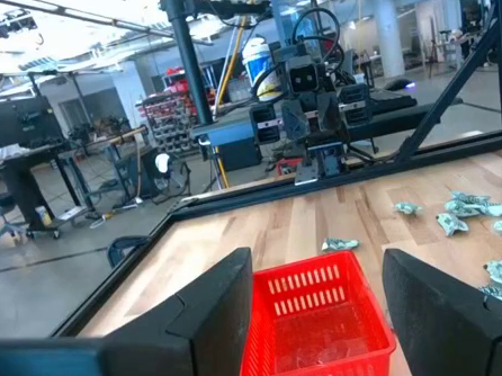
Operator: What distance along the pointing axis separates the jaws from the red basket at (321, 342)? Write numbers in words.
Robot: Twenty centimetres
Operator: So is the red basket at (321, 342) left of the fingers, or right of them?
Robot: Right
